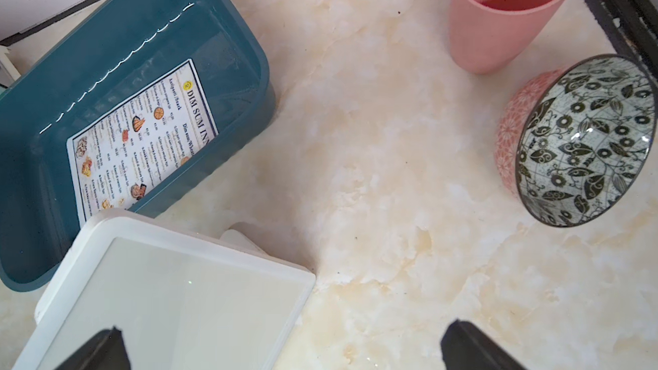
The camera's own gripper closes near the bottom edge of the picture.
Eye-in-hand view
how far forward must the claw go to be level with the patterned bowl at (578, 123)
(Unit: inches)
8.0 in from the fingertips.
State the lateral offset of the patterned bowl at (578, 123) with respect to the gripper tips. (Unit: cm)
Roughly 24.3 cm right for the patterned bowl at (578, 123).
